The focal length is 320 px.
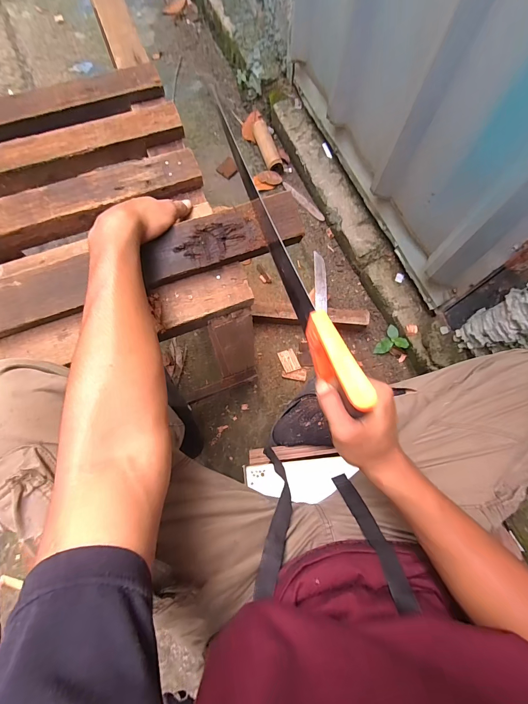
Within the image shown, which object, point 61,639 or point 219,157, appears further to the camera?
point 219,157

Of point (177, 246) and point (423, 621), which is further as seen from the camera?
point (177, 246)

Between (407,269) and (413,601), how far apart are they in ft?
2.346

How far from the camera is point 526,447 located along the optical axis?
440 mm

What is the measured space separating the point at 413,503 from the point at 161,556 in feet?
0.814

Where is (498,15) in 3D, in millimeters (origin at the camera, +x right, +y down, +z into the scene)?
(320, -460, 436)

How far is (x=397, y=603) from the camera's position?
31.9cm

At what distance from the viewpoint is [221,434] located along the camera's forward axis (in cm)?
78.0

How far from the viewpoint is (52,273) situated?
0.367 m

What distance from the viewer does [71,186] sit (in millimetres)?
452

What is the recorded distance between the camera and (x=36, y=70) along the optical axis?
3.800 ft

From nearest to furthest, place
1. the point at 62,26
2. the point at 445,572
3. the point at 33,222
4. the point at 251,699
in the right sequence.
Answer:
the point at 251,699 → the point at 445,572 → the point at 33,222 → the point at 62,26

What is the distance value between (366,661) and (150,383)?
0.282 meters

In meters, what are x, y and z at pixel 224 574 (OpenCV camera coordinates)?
(-0.042, 0.237, 0.341)

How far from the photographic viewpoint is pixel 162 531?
316 millimetres

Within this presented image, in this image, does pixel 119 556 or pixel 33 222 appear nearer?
pixel 119 556

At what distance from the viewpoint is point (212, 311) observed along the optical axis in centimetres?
40.2

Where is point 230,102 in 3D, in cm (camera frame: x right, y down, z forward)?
(-11.9, -89.2, 113.9)

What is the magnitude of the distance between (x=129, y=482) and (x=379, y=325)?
0.785 m

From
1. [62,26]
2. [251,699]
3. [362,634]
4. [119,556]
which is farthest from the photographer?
[62,26]

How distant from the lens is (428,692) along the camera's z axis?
22.8 cm

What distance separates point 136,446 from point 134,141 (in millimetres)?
482

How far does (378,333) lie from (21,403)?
0.799m
